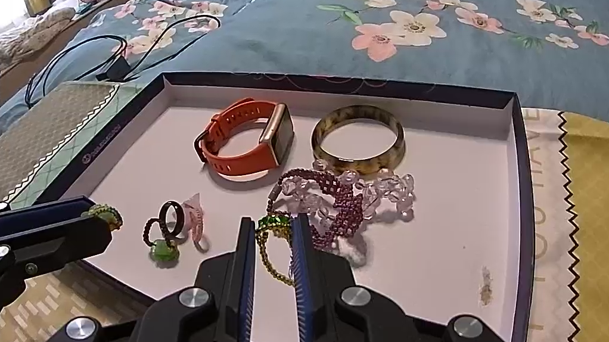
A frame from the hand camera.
Which vertical direction in the frame gets the tray located at x=465, y=251 over to the orange watch located at x=276, y=138?
Answer:
Up
Taking the tray located at x=465, y=251 as the reference point, is the orange watch located at x=276, y=138 to the right or to the left in the picture?
Answer:
Left
Would a 10 centimetres gap between the fingers be too small for the orange watch located at x=276, y=138?
Answer:
No
